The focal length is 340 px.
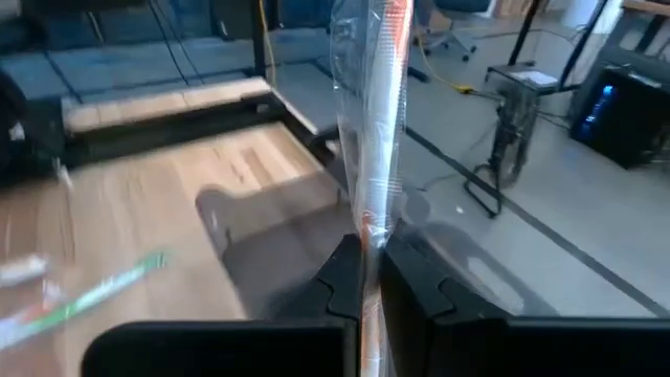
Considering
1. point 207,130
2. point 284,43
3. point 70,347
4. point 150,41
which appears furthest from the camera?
point 284,43

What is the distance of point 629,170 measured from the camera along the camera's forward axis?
2353 mm

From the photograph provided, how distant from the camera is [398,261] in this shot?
82 mm

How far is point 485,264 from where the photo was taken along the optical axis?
286 millimetres

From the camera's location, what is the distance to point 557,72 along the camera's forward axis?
3.155 m

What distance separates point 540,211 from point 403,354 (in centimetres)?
216.4

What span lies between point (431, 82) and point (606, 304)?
2.367 metres

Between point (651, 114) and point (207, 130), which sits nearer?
point (207, 130)

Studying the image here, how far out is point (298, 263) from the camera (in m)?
0.363

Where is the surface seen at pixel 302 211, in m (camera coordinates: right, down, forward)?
(-0.045, 0.027, 0.426)

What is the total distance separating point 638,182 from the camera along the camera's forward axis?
87.81 inches

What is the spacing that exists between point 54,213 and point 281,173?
27.0 centimetres

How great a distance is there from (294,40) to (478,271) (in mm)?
3726

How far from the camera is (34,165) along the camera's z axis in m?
0.424

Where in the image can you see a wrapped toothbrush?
(379, 126)

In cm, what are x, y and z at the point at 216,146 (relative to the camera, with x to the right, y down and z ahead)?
(-18.8, -6.8, 52.2)

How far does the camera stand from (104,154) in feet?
1.518

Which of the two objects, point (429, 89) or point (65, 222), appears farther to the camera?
point (429, 89)
